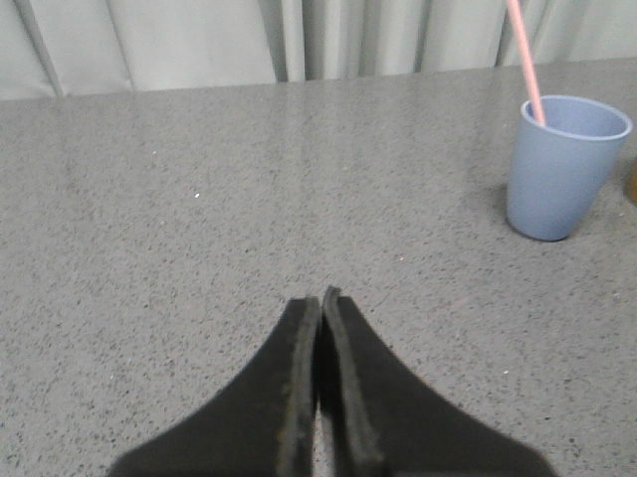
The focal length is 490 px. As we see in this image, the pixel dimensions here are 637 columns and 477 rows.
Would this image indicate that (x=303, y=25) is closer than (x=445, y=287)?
No

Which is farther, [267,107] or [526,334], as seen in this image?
[267,107]

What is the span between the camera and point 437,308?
1.158ft

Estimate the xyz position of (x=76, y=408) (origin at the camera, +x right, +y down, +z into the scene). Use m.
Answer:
(-0.141, 0.112, 0.285)

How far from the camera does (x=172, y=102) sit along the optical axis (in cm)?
63.7

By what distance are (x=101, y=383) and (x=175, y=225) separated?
159 mm

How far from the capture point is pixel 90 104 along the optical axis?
626 mm

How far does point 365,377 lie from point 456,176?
0.448 meters

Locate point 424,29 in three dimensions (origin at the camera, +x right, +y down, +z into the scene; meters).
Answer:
(0.161, -0.287, 0.751)

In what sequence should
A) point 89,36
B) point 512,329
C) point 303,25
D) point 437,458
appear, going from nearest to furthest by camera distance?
point 437,458, point 512,329, point 89,36, point 303,25

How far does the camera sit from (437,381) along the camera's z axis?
0.304 m

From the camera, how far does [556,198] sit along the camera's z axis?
382mm

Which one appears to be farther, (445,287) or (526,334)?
(445,287)

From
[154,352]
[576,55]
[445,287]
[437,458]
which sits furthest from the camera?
[576,55]

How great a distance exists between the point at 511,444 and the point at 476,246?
1.194ft

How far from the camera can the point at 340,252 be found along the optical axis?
0.401 meters

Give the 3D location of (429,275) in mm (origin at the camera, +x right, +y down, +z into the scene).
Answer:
(86, 46, 381)

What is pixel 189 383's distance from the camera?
11.81 inches

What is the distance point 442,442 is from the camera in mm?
63

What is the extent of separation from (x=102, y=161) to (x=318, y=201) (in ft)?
0.774

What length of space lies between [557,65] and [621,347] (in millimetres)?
592

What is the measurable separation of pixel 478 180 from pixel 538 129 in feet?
0.455

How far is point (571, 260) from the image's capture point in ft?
1.302
